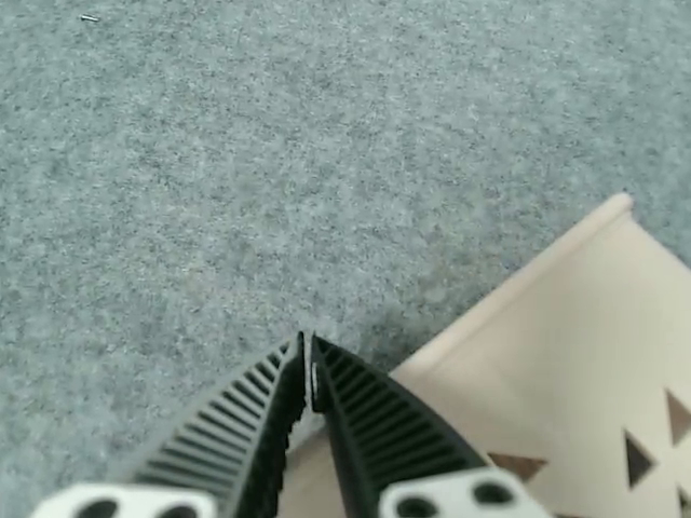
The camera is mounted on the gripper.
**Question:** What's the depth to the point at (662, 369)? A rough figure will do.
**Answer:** ~15 cm.

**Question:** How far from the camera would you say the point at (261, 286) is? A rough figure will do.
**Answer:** ~18 cm.

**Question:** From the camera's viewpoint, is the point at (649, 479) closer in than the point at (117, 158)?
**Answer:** Yes.

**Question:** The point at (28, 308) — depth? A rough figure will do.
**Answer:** ~18 cm.

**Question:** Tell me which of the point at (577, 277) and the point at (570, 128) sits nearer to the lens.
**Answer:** The point at (577, 277).

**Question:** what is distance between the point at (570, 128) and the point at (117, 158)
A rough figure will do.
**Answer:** ~19 cm.

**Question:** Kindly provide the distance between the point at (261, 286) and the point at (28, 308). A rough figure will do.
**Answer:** ~8 cm.

